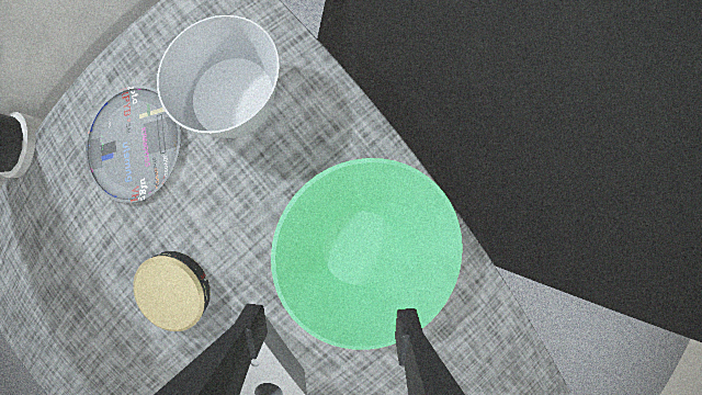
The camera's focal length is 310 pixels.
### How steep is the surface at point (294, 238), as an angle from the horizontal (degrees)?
50

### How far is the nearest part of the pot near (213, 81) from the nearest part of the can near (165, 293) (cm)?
13

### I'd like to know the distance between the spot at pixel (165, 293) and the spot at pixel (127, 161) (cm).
15

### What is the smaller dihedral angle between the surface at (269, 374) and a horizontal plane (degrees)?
0

